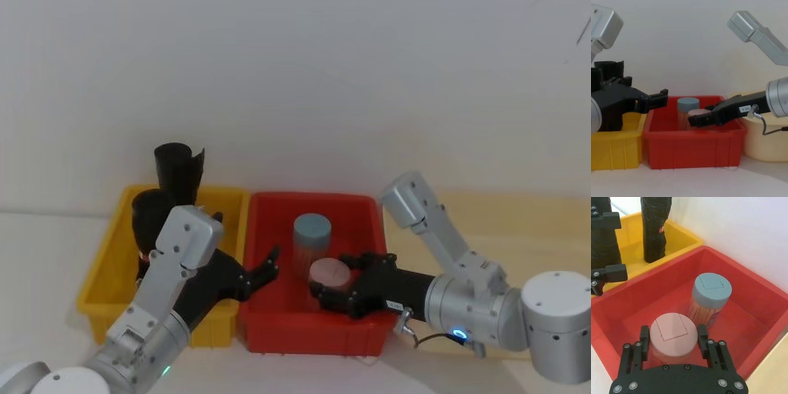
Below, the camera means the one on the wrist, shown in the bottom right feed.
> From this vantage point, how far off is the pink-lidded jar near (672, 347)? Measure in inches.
I'd say 5.5 inches.
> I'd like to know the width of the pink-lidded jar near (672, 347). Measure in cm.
Just about 4.3 centimeters.
